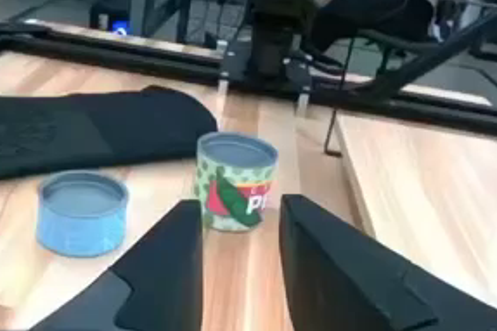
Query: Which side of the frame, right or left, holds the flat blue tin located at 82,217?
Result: left
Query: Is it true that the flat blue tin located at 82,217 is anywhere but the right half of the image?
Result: yes
